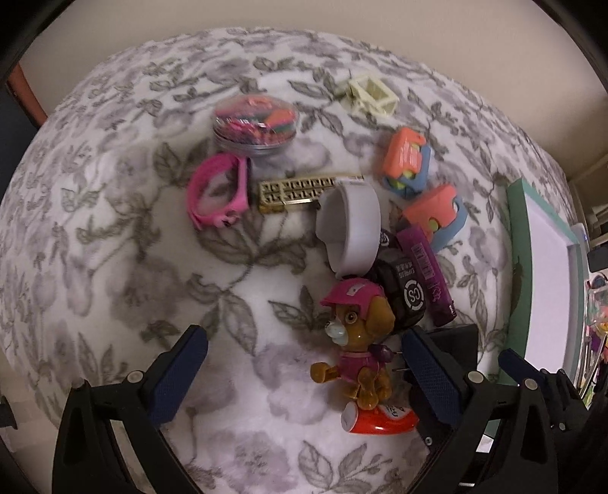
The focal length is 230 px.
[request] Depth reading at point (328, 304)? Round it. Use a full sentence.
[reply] The image puts point (328, 304) at a depth of 13 cm.
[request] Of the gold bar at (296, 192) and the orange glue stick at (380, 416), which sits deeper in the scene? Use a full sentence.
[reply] Of the pair the gold bar at (296, 192) and the orange glue stick at (380, 416), the one farther out is the gold bar.
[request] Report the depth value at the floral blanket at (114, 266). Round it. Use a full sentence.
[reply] Relative to the camera, the floral blanket at (114, 266) sits at a depth of 15 cm.
